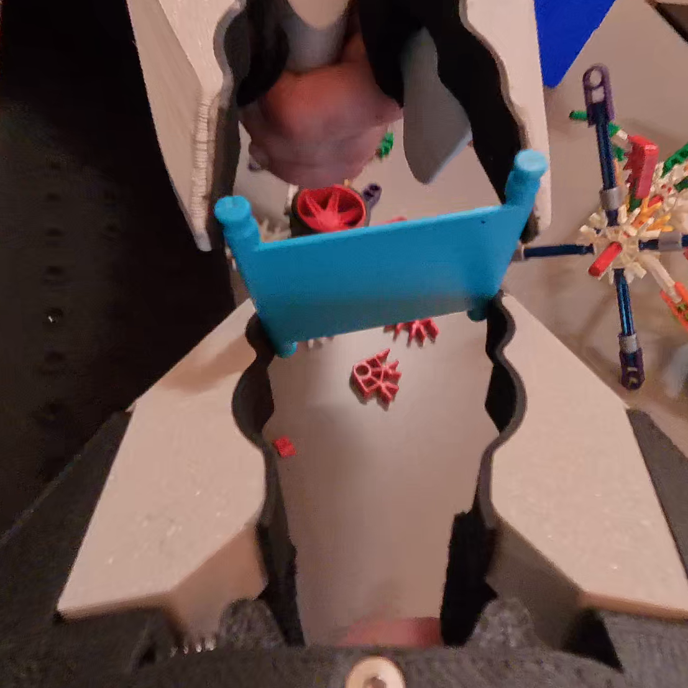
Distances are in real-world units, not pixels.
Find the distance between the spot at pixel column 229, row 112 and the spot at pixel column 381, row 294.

48 millimetres

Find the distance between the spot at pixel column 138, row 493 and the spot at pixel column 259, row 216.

228 millimetres

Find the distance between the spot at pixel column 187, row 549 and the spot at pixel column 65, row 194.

229 millimetres

